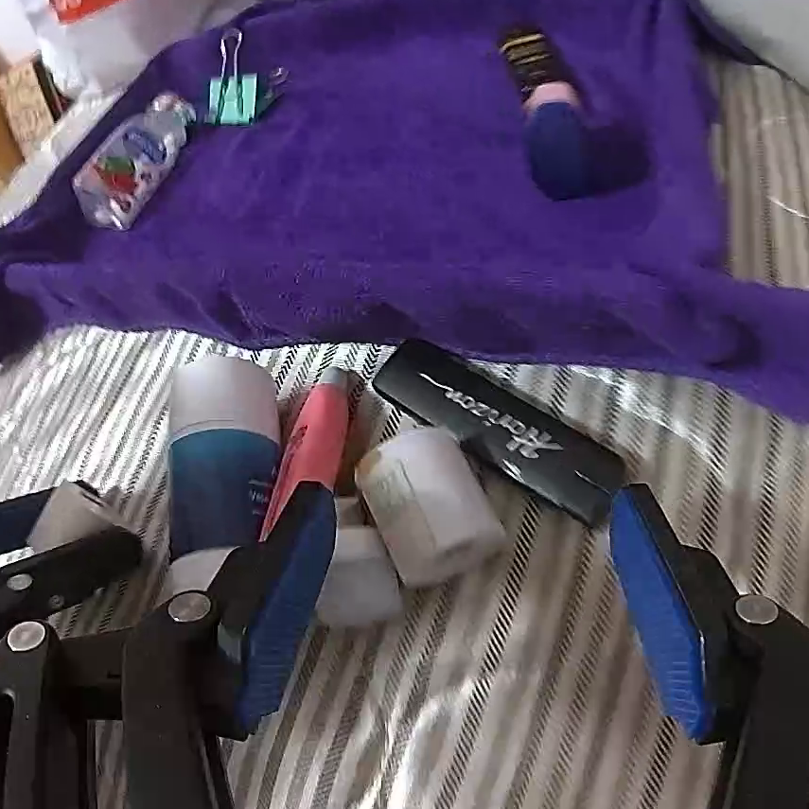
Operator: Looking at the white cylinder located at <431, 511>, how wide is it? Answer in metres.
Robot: roughly 0.027 metres
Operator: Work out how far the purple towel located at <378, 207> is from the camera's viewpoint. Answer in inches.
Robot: roughly 8.9 inches
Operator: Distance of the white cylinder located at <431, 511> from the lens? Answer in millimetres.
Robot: roughly 132 millimetres
